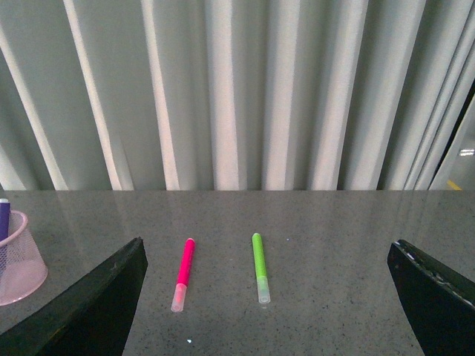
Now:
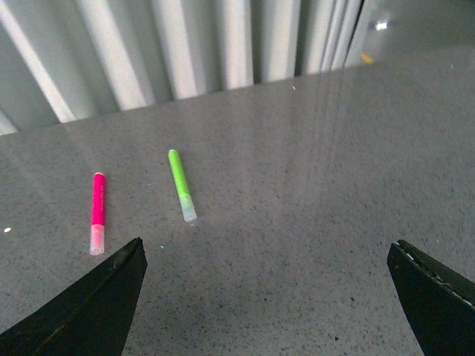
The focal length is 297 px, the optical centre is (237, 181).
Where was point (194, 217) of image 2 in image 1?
[268, 301]
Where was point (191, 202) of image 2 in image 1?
[267, 286]
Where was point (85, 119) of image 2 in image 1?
[187, 191]
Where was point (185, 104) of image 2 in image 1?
[273, 195]
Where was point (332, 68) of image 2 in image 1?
[416, 189]
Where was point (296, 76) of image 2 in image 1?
[378, 190]
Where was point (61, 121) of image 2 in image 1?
[168, 188]
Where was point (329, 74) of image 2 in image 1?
[413, 194]
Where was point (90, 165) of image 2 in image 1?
[184, 230]
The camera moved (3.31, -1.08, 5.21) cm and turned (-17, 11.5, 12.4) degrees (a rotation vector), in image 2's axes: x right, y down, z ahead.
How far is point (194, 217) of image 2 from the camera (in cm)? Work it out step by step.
Match in image 1: (268, 301)
Lens distortion: small
With the camera's turn undone = (268, 301) rotated by (17, -11.5, -12.4) degrees = (222, 205)
Parallax in x = 222 - 194 = 28 px
Pixels from centre = 222 - 237 = -15 px
Depth = (focal length * move right - pixels from centre * move ahead) / parallax = (297 * 3.31 - (-15) * 5.21) / 28 = (983.07 - (-78.15)) / 28 = 1061.22 / 28 = 37.9 cm
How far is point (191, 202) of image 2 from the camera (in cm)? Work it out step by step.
Match in image 1: (267, 286)
Lens distortion: small
With the camera's turn undone = (267, 286) rotated by (17, -11.5, -12.4) degrees = (219, 192)
Parallax in x = 219 - 191 = 28 px
Pixels from centre = 219 - 237 = -18 px
Depth = (focal length * move right - pixels from centre * move ahead) / parallax = (297 * 3.31 - (-18) * 5.21) / 28 = (983.07 - (-93.78)) / 28 = 1076.85 / 28 = 38.5 cm
